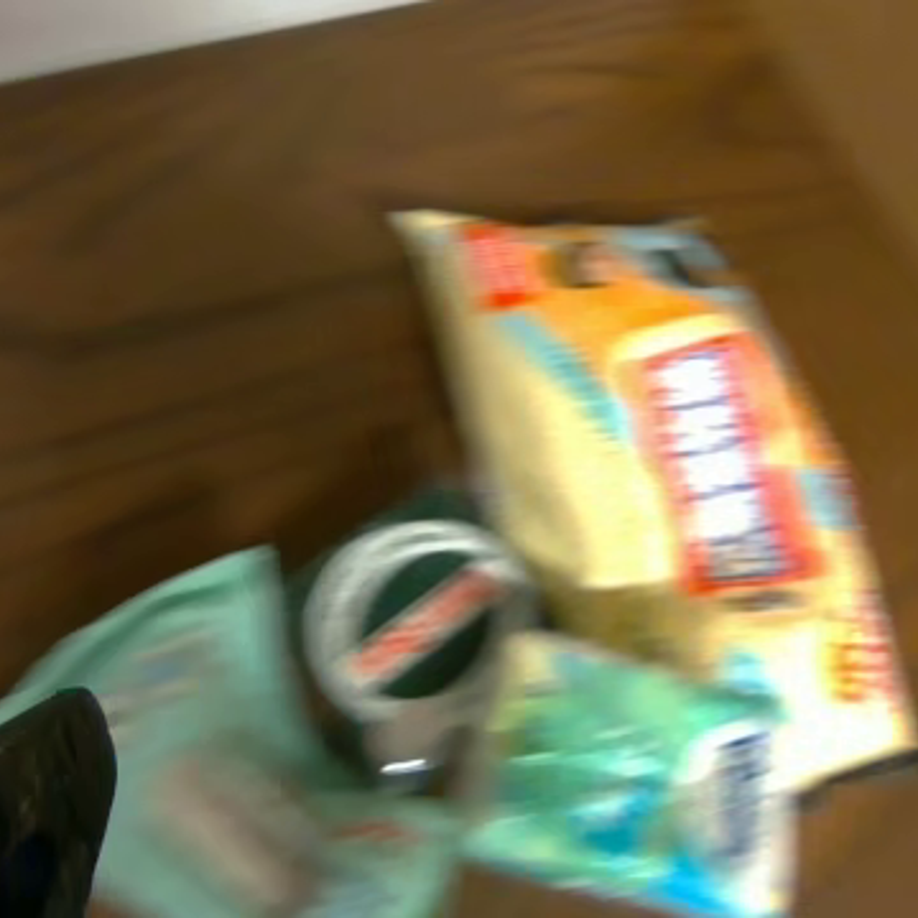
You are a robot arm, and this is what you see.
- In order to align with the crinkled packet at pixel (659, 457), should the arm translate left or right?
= right
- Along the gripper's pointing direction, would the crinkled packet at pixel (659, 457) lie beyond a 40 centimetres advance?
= nope
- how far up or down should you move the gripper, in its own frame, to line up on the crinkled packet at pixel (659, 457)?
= down: 3.3 centimetres
